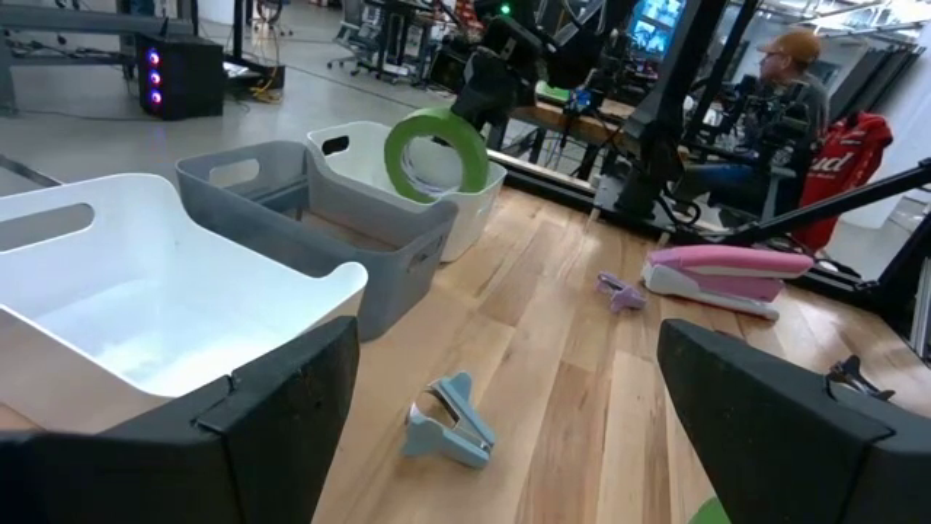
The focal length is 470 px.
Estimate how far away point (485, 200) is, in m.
0.495
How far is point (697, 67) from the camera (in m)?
0.629
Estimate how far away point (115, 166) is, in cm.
240.4
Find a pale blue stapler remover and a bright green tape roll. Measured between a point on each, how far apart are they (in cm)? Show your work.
Pale blue stapler remover: at (463, 441), depth ≈ 27.3 cm
Bright green tape roll: at (428, 122), depth ≈ 48.0 cm
Offset across the image ≈ 25.1 cm
Depth offset = 48.0 − 27.3 = 20.7 cm
Total distance = √(offset across the image² + depth offset²) = √(25.1² + 20.7²) = 32.5 cm
